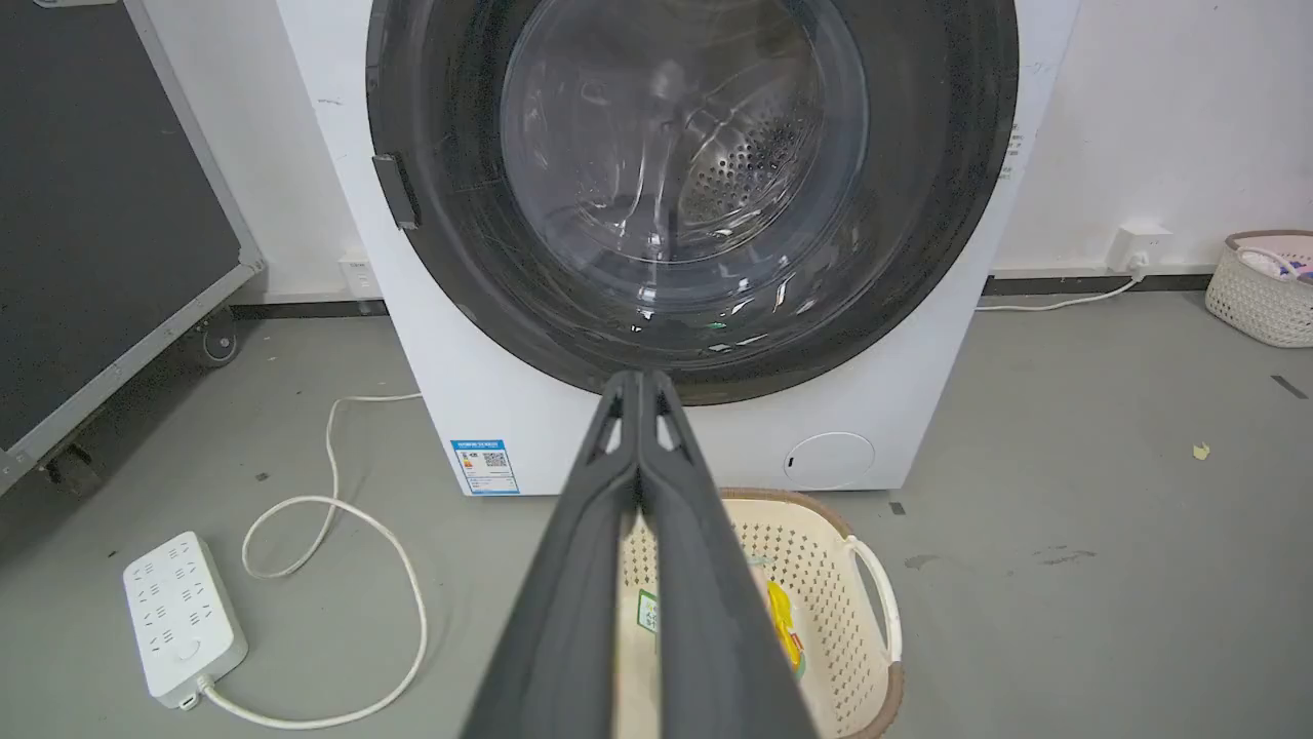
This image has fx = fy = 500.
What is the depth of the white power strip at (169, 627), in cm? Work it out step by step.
Physical size ≈ 11.0 cm
Edges: (136, 641), (229, 603)
Apparent size = √((229 - 136)² + (641 - 603)²) = 100 px
Depth = focal length × physical size / apparent size = 500 × 11.0 / 100 = 55.0 cm
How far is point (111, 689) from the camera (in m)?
0.54
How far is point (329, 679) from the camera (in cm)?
54.6
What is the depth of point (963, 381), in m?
0.89
